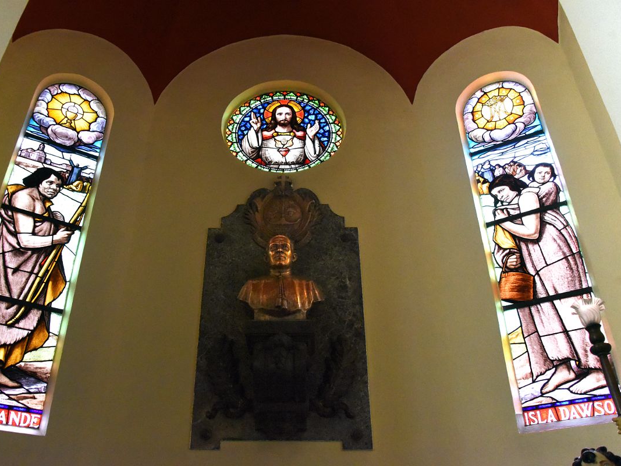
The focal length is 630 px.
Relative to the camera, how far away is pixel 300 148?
6906 mm

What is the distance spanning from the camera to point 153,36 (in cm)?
716

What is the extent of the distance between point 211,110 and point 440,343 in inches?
141

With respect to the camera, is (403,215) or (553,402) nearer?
(553,402)

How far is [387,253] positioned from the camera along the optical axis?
19.2 ft

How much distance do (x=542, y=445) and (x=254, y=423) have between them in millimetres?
2228

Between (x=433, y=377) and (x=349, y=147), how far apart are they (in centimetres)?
260

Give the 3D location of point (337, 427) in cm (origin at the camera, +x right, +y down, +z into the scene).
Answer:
(22, 158, 508)

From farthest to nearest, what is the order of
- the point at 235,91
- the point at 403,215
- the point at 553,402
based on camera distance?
the point at 235,91 → the point at 403,215 → the point at 553,402

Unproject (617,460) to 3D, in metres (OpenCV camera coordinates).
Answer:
(1.85, 1.37, 3.81)

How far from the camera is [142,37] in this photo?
7.09 m

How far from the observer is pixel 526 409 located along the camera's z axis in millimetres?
5050

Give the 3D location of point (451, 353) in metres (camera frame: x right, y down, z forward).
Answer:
(1.18, 1.01, 5.28)

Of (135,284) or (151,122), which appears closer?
(135,284)

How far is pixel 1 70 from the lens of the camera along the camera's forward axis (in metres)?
6.02

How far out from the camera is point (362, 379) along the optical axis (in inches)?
207

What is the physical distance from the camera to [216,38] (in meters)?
7.46

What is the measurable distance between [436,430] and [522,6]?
4.58 meters

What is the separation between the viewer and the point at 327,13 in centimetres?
739

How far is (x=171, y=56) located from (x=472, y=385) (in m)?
4.91

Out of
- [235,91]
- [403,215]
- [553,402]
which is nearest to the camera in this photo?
[553,402]

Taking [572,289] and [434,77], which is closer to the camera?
[572,289]

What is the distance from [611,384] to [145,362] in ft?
11.8
